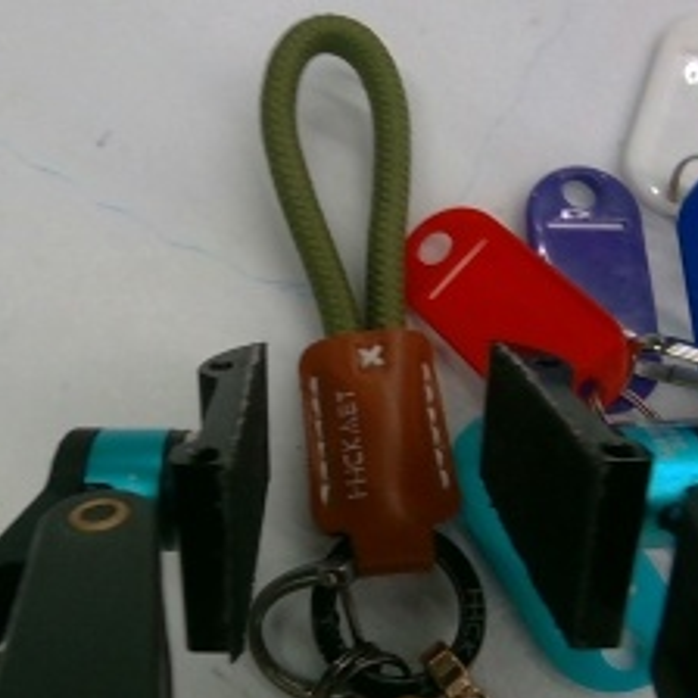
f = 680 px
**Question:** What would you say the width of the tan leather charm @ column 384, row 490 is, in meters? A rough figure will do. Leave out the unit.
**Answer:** 0.02

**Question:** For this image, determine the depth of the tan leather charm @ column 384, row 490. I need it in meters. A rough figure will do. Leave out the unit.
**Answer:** 0.11

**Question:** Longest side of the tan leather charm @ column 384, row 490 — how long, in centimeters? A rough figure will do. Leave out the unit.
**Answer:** 4

